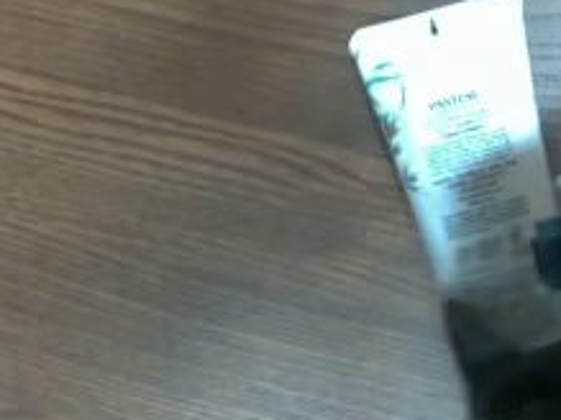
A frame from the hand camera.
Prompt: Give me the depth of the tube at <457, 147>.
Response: Its depth is about 36.5 cm.

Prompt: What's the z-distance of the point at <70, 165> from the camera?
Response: 40.9 cm.

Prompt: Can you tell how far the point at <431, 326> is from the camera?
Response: Roughly 39.3 cm.

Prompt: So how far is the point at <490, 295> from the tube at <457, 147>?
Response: My estimate is 7.1 cm.

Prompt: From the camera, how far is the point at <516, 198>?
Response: That's 36.9 cm.

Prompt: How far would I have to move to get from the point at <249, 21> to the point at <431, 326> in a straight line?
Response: Roughly 16.5 cm in a straight line.

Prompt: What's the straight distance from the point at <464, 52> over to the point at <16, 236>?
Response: Around 23.2 cm.

